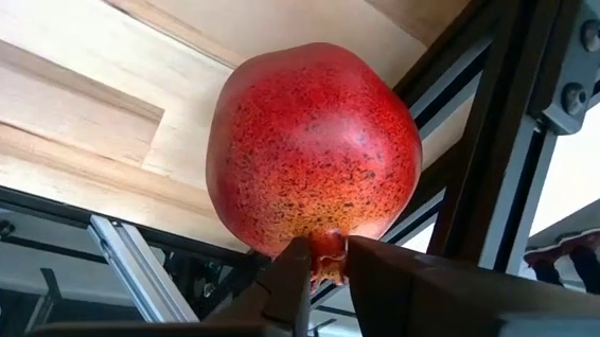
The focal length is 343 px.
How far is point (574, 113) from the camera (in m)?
0.102
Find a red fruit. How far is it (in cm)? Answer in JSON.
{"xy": [313, 159], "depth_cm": 10.2}
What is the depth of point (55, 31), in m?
0.140
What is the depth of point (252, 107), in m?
0.105
